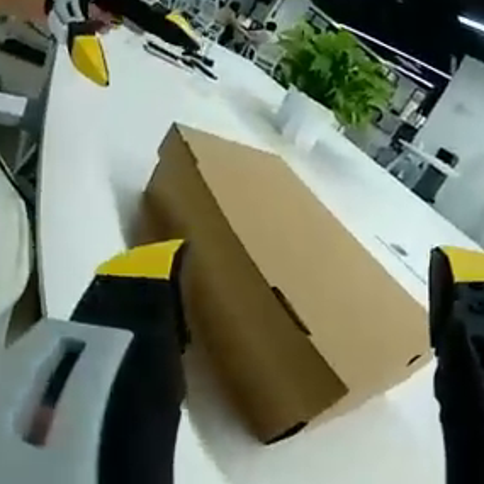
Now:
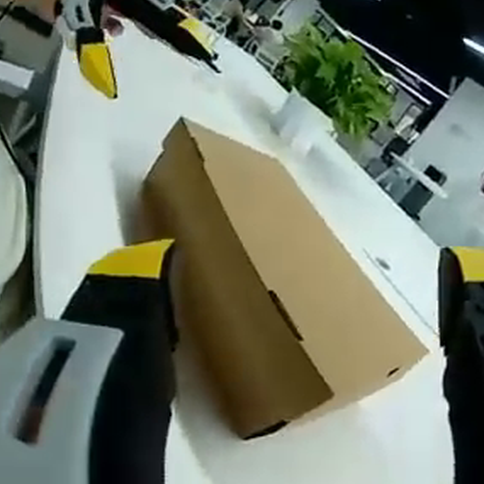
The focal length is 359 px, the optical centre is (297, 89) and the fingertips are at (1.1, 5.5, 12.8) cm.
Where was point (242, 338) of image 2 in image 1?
[250, 339]
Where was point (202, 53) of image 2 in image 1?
[191, 45]
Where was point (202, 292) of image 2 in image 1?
[206, 295]
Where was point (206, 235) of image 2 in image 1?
[207, 237]
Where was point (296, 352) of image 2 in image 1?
[305, 347]
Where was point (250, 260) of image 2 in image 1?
[251, 259]
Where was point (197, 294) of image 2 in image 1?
[202, 297]
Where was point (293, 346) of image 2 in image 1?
[302, 342]
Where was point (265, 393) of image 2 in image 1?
[279, 392]
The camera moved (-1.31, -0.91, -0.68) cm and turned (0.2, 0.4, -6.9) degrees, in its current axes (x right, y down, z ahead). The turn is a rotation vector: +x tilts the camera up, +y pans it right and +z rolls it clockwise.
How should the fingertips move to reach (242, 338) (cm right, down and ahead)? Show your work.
Match in image 1: (250, 339)
Lens distortion: too large to triangulate
Depth by eye ≈ 19.2 cm
Right of the camera ≈ -3.7 cm
Down from the camera ≈ 16.4 cm
From the fingertips = (right, down, depth) - fingertips = (-3.7, 16.4, 19.2) - (1.1, 5.5, 12.8) = (-4.8, 10.9, 6.4) cm
Between the fingers? no
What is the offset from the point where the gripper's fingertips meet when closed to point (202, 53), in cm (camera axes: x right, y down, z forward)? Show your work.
Match in image 1: (191, 45)
Lens distortion: too large to triangulate
Depth by eye ≈ 32.7 cm
Right of the camera ≈ -8.9 cm
Down from the camera ≈ -3.4 cm
From the fingertips = (right, down, depth) - fingertips = (-8.9, -3.4, 32.7) - (1.1, 5.5, 12.8) = (-10.0, -8.9, 19.9) cm
Between the fingers? no
